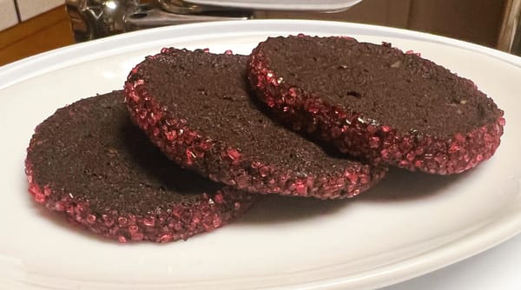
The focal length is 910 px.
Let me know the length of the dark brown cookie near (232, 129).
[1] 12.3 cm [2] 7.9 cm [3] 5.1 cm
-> 3
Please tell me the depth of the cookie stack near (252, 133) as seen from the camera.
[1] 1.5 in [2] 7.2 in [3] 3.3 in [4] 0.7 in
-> 2
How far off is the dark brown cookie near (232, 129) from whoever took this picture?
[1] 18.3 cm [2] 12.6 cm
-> 1
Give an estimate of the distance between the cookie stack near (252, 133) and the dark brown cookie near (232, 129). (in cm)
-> 0.4 cm
